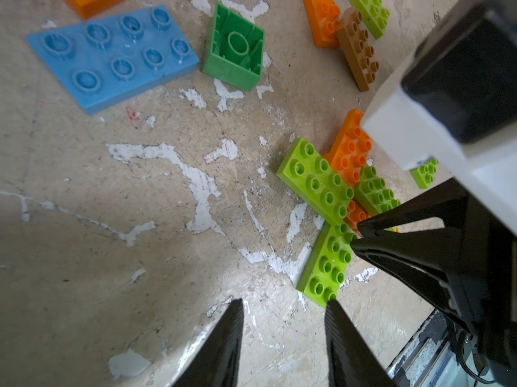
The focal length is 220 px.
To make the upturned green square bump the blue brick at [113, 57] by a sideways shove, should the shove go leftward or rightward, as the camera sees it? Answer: Leftward
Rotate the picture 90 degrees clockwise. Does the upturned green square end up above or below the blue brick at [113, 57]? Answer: Below
